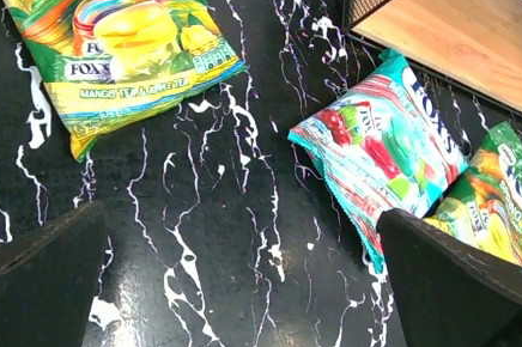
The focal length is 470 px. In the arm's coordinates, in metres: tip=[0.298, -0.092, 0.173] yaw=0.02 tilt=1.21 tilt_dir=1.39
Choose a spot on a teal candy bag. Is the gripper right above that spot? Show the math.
Teal candy bag: at (382, 148)
Spot straight below the gripper: (124, 252)
Gap right in the image ~ 0.191 m
Gap up in the image ~ 0.089 m
Image right, in the arm's axes = (cos(yaw), sin(yaw)) = (cos(0.02), sin(0.02)) = (1.000, 0.020)
Image up, in the arm's axes = (-sin(yaw), cos(yaw)) = (-0.020, 1.000)
Move = gap right * image right + gap up * image up = 0.191 * (1.000, 0.020) + 0.089 * (-0.020, 1.000) = (0.189, 0.093) m
New position = tip + move = (0.298, -0.092) + (0.189, 0.093) = (0.487, 0.001) m
Distance to move = sqrt(0.189**2 + 0.093**2) = 0.211 m
Lined up (within 0.02 m)? 0.211 >= 0.02, so no
